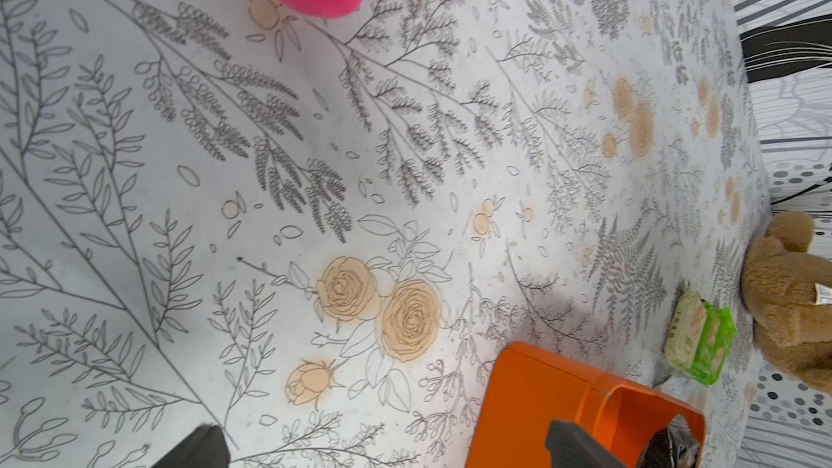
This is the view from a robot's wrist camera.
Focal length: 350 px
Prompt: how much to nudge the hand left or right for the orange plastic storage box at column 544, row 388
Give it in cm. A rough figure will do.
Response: Right: 9 centimetres

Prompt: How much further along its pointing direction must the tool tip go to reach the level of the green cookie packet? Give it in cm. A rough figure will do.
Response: Roughly 23 centimetres

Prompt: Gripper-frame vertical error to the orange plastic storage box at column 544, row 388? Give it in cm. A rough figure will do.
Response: Down: 6 centimetres

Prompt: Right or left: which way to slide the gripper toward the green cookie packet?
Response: Right

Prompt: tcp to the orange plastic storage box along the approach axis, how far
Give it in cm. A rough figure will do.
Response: Roughly 7 centimetres

